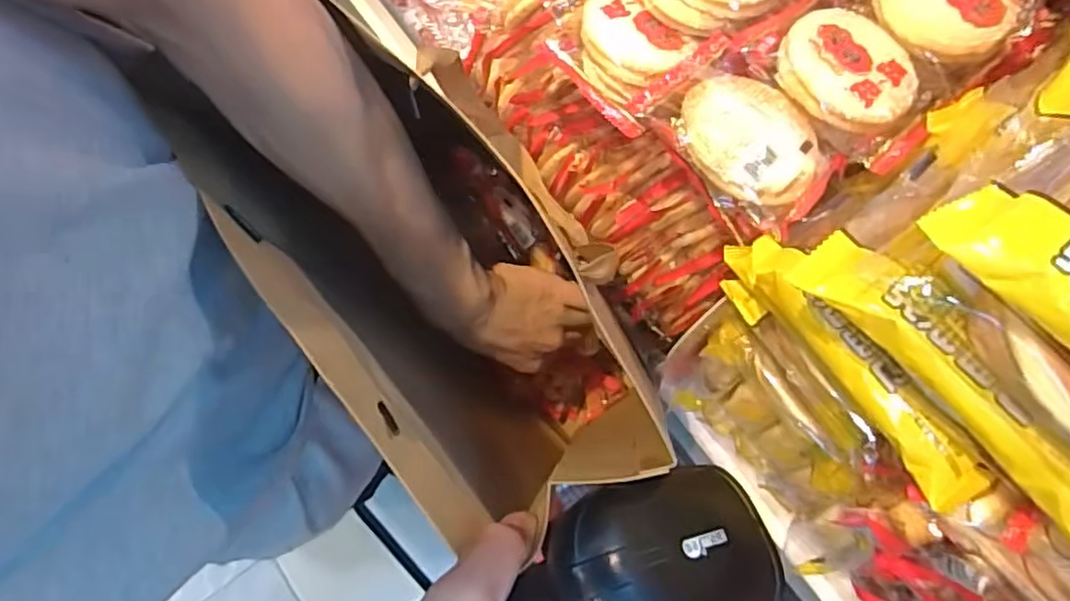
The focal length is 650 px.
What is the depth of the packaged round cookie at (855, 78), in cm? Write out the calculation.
Endpoints: (792, 25), (902, 118)
Actual span ≈ 7.7 cm
Span in pixels = √((902 − 792)² + (118 − 25)²) = 144 px
Distance = focal length × actual span / span in pixels = 650 × 7.7 / 144 = 34.8 cm
